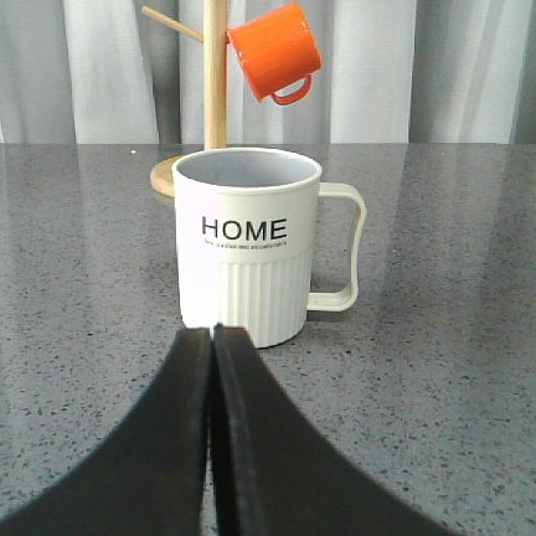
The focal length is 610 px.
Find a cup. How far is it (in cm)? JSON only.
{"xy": [245, 200], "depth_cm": 30.1}
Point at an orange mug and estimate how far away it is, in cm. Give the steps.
Pixel: (276, 46)
Endpoints: (244, 73), (314, 43)
Size in the image = √((314 - 244)² + (73 - 43)²) = 76 px
True size ≈ 6.6 cm
Depth = focal length · true size / size in the image = 610 · 6.6 / 76 = 53.0 cm
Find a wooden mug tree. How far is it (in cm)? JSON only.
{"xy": [215, 61], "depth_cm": 56.2}
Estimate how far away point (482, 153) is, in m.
0.701
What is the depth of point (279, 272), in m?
0.321
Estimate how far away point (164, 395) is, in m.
0.087
